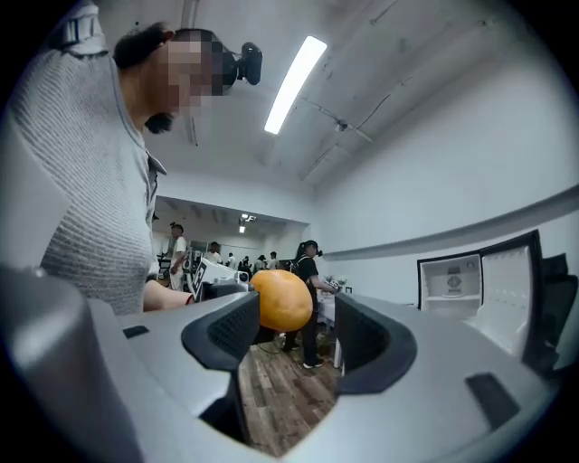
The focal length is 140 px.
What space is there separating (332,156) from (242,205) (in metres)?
1.88

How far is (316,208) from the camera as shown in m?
3.08

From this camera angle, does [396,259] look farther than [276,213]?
No

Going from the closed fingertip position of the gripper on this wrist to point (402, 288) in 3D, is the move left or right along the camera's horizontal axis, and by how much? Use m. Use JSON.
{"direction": "right", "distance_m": 1.305}

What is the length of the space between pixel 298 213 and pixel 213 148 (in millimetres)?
2255

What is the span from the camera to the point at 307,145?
226.5 cm

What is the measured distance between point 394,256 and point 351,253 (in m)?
0.74

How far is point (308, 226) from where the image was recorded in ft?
9.78

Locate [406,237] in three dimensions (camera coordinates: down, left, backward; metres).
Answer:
(0.115, -1.284, -1.264)

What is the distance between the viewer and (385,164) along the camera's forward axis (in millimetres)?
1574

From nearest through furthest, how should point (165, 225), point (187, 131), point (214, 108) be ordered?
point (214, 108)
point (187, 131)
point (165, 225)

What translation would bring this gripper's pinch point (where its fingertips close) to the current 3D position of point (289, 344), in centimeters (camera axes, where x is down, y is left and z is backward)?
(169.2, 2.1, -154.3)

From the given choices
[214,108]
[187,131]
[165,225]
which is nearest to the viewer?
[214,108]

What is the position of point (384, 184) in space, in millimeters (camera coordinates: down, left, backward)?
(-583, -1246, -1599)

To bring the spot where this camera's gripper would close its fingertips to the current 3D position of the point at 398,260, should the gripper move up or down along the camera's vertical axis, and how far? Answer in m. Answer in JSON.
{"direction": "down", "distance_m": 0.358}

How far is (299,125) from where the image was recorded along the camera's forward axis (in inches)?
73.01

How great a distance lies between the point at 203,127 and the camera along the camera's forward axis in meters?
1.86

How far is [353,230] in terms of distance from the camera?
2.04 m

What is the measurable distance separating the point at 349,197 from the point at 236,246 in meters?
4.01

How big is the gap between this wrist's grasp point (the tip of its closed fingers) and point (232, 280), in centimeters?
14.9

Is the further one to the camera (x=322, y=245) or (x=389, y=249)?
(x=322, y=245)

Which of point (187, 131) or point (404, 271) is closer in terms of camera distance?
point (404, 271)

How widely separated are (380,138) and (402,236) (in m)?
1.49

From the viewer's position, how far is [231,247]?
4568mm

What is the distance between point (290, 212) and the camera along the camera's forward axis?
9.171 ft

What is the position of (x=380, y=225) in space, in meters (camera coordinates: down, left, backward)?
(-0.019, -1.161, -1.609)

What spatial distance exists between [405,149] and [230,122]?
2634mm
